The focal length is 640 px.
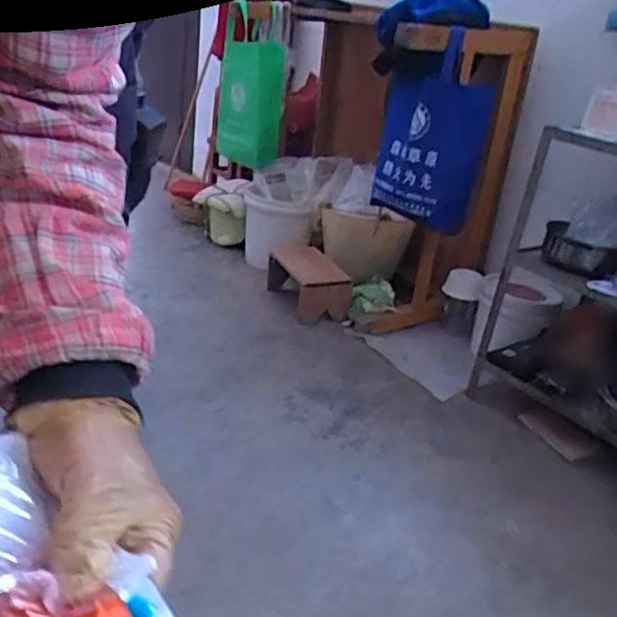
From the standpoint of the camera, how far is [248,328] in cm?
188.2

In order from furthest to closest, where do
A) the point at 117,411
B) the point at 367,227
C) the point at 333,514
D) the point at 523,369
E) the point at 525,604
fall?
the point at 367,227, the point at 523,369, the point at 333,514, the point at 525,604, the point at 117,411

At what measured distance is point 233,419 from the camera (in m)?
1.465

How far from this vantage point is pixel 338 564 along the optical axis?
106.5 cm

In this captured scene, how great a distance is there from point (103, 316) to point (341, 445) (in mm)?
1045

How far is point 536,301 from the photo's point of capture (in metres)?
1.587

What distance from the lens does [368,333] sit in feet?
6.242

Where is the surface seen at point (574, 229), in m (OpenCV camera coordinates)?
(0.594, -0.177, 1.430)

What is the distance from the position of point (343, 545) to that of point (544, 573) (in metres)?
0.355

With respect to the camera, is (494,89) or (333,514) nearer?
(333,514)

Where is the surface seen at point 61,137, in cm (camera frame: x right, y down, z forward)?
(-13.8, -9.6, 35.9)

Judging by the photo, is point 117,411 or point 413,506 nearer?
point 117,411

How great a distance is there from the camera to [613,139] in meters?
1.325

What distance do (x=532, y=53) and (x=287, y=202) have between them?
82.2 cm

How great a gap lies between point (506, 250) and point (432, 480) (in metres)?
0.574

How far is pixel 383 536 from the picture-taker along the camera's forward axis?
1124 millimetres

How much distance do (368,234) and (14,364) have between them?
1755 mm

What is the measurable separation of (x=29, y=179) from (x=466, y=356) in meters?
1.443

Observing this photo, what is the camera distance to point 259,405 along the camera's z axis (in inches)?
58.82

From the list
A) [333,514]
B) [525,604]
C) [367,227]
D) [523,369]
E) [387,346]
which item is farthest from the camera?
[367,227]

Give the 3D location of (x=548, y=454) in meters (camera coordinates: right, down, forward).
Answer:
(0.536, 0.325, 1.429)

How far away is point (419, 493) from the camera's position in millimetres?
1242
